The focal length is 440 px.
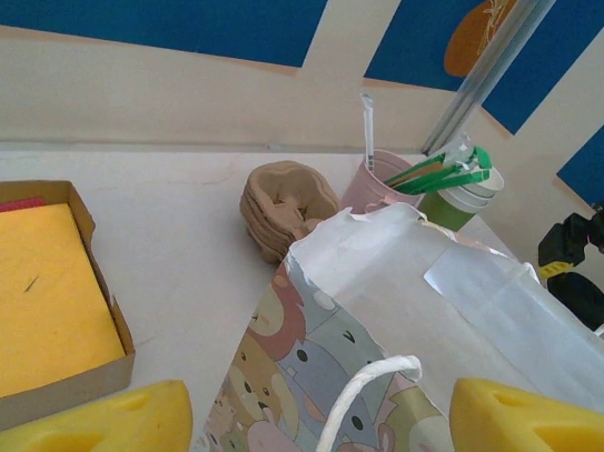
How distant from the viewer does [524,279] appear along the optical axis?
23.0 centimetres

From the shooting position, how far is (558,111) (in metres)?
0.756

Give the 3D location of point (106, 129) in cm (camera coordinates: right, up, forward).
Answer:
(-26.3, 13.0, 59.6)

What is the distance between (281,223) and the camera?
471mm

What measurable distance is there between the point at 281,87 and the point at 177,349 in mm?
432

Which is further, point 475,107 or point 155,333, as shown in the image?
point 475,107

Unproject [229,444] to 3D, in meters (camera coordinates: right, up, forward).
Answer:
(-0.045, -0.136, 0.267)

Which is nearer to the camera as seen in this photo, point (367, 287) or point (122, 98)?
point (367, 287)

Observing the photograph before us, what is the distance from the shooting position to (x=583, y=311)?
50.1 cm

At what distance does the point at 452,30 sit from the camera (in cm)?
74.7

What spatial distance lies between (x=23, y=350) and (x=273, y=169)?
1.007 feet

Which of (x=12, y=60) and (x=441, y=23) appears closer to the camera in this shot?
(x=12, y=60)

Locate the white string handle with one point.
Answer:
[338,405]

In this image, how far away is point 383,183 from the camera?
1.878 feet

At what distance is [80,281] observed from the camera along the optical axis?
0.405 meters

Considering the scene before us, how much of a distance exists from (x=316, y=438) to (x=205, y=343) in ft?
0.838

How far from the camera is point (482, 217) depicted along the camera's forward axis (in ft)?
2.916

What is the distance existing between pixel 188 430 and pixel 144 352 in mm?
340
